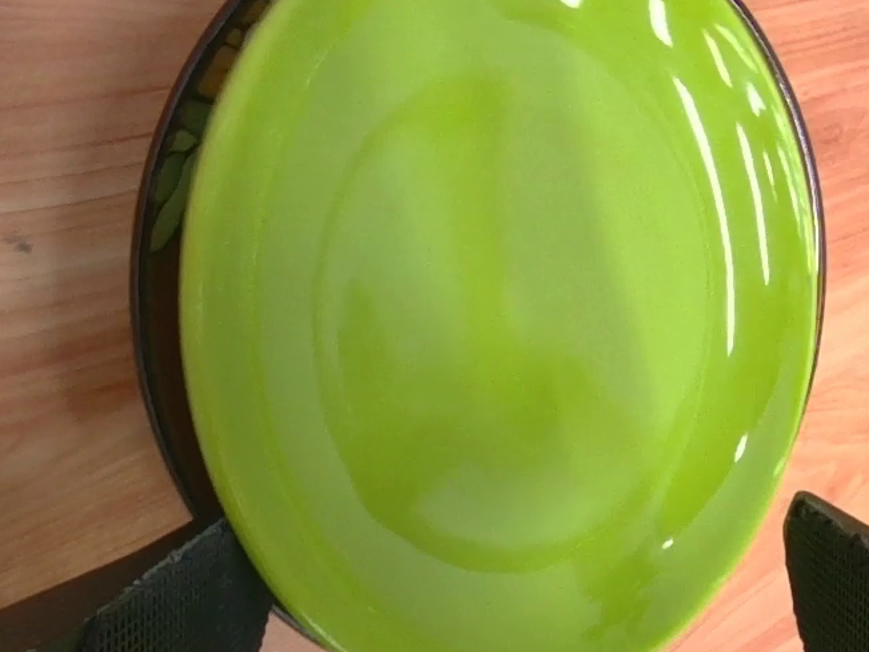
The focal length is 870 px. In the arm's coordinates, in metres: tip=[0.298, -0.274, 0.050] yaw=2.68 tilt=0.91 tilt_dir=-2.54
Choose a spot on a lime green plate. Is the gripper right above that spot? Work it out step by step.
Lime green plate: at (501, 275)
Spot straight below the gripper: (530, 511)
Offset right in the image ≈ -0.008 m
Offset up in the image ≈ 0.040 m
Image right, in the arm's axes = (cos(yaw), sin(yaw)) = (cos(2.68), sin(2.68)) = (-0.895, 0.445)
Image up, in the arm's axes = (-sin(yaw), cos(yaw)) = (-0.445, -0.895)
Move = offset right × image right + offset up × image up = -0.008 × (-0.895, 0.445) + 0.040 × (-0.445, -0.895) = (-0.011, -0.039) m
Goal = tip + move = (0.298, -0.274) + (-0.011, -0.039) = (0.287, -0.313) m
Length of the move = √((-0.011)² + (-0.039)²) = 0.041 m
Lined up (within 0.02 m)? 0.041 ≥ 0.02, so no
